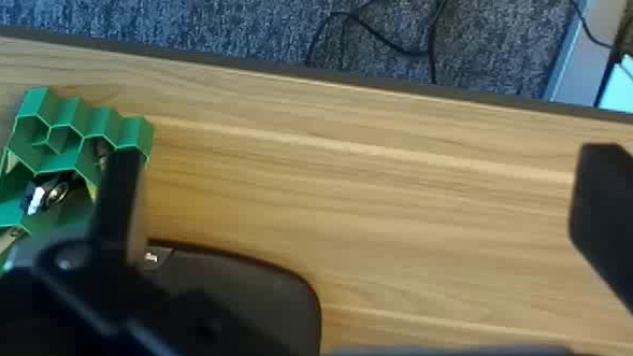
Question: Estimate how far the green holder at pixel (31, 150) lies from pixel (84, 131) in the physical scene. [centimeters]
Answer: It's about 4.0 cm.

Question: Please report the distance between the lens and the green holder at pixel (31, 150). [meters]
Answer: Close to 0.556 m.

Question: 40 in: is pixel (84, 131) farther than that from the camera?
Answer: no

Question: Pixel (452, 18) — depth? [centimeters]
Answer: Roughly 134.7 cm.

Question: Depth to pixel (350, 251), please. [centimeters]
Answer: Around 68.9 cm.

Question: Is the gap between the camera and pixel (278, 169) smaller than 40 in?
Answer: yes

